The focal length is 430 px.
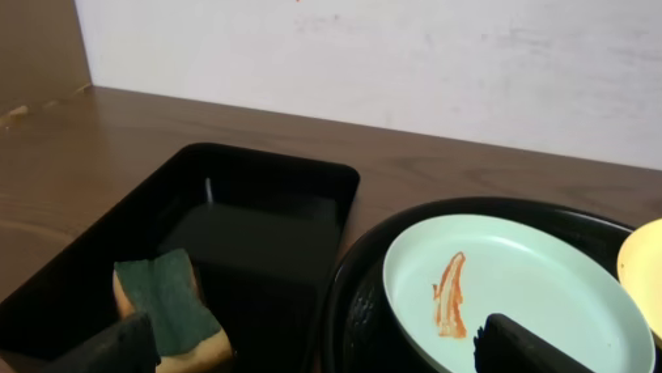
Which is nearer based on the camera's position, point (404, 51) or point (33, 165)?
point (33, 165)

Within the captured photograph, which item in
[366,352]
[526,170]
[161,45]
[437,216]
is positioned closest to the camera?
[366,352]

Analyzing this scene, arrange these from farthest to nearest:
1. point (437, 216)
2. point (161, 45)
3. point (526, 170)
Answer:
point (161, 45), point (526, 170), point (437, 216)

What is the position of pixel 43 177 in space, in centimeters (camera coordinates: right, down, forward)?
(-32.2, -1.0, 46.2)

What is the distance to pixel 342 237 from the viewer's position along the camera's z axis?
39.4 centimetres

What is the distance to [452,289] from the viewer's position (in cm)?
34.5

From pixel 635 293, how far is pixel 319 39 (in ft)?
1.512

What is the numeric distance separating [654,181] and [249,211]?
0.512 metres

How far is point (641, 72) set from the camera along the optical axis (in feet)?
1.721

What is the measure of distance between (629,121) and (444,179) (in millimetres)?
263

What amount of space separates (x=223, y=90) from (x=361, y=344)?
0.492 metres

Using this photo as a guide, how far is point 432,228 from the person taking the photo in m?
0.392

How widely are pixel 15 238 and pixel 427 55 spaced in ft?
1.671

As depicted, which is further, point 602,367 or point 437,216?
point 437,216

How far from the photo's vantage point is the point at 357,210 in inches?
17.67

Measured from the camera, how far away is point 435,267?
14.43 inches

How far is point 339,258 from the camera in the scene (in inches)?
14.90

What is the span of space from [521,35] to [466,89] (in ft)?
0.298

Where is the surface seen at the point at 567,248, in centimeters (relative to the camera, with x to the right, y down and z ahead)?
(20.4, 5.3, 37.1)

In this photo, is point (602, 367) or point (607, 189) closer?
point (602, 367)

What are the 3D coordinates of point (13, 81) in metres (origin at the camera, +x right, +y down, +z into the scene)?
(-0.448, -0.148, 0.579)

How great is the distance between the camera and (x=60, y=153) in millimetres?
507

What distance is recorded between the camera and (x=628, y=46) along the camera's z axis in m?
0.514
